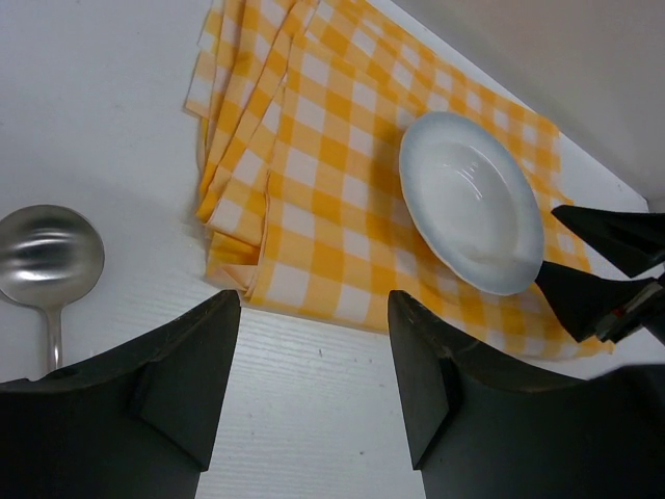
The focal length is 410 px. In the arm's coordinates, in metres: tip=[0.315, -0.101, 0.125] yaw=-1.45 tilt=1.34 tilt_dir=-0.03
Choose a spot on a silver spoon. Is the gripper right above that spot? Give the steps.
Silver spoon: at (52, 250)
Going straight down, the gripper lands at: (218, 351)
Offset right in the picture ≈ -0.093 m
Offset up in the picture ≈ 0.036 m
Picture right, in the arm's axes = (cos(yaw), sin(yaw)) = (cos(-1.45), sin(-1.45)) = (0.121, -0.993)
Picture up, in the arm's axes = (-sin(yaw), cos(yaw)) = (0.993, 0.121)
Move = offset right × picture right + offset up × picture up = -0.093 × (0.121, -0.993) + 0.036 × (0.993, 0.121) = (0.024, 0.097) m
Goal = tip + move = (0.315, -0.101) + (0.024, 0.097) = (0.339, -0.004) m
Length of the move = √(0.024² + 0.097²) = 0.100 m
Lined up (within 0.02 m)? 0.100 ≥ 0.02, so no
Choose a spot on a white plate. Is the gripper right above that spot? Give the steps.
White plate: at (472, 205)
Going straight down, the gripper lands at: (218, 351)
Offset right in the picture ≈ 0.232 m
Offset up in the picture ≈ 0.161 m
Picture right, in the arm's axes = (cos(yaw), sin(yaw)) = (cos(-1.45), sin(-1.45)) = (0.121, -0.993)
Picture up, in the arm's axes = (-sin(yaw), cos(yaw)) = (0.993, 0.121)
Move = offset right × picture right + offset up × picture up = 0.232 × (0.121, -0.993) + 0.161 × (0.993, 0.121) = (0.188, -0.211) m
Goal = tip + move = (0.315, -0.101) + (0.188, -0.211) = (0.503, -0.312) m
Length of the move = √(0.188² + (-0.211)²) = 0.283 m
Lined up (within 0.02 m)? 0.283 ≥ 0.02, so no
